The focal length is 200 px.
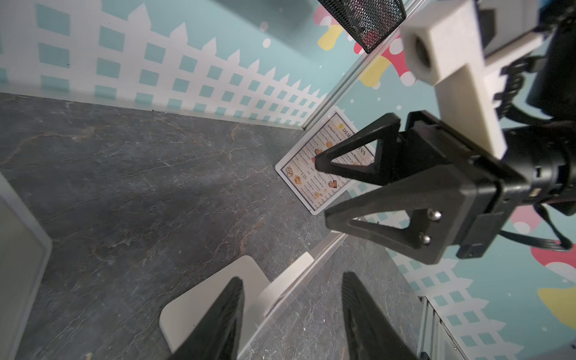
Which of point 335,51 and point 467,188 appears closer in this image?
point 467,188

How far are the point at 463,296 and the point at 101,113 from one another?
1002mm

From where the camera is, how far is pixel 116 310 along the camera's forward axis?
0.724 ft

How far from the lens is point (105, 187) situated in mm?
278

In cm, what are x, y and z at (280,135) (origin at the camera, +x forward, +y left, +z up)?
(68.1, 3.3, 12.4)

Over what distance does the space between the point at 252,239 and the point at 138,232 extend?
17.8 centimetres

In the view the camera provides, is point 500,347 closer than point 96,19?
No

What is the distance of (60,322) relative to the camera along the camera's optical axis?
19.3cm

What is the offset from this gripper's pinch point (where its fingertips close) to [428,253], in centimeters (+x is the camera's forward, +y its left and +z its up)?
(3.7, -9.0, 0.2)

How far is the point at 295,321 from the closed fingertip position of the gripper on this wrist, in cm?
31.4

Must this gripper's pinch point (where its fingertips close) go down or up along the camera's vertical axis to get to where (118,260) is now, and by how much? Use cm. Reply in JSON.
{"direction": "down", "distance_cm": 4.8}

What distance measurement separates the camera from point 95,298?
21.6 cm

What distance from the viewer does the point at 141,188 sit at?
0.307 metres

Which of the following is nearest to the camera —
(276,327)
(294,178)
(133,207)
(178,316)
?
(178,316)

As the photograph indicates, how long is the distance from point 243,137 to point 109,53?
29.0cm

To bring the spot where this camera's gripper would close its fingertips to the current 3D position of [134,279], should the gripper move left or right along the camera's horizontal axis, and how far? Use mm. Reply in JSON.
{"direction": "left", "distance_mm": 190}

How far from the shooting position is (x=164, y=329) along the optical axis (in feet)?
0.774

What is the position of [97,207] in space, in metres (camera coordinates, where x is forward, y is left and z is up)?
(0.260, 0.251, -0.040)

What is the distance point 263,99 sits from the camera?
622mm

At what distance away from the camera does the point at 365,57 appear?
28.25 inches

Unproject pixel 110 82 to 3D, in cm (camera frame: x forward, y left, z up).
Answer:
(36.3, 32.6, 15.6)

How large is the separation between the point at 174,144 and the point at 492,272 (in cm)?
88.7

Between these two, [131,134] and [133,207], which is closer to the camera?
[133,207]

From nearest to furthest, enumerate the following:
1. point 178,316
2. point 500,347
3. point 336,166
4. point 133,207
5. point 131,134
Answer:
1. point 336,166
2. point 178,316
3. point 133,207
4. point 131,134
5. point 500,347

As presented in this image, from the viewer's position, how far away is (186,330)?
0.815 ft

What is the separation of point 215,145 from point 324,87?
48.1cm

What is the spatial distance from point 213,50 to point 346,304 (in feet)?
1.592
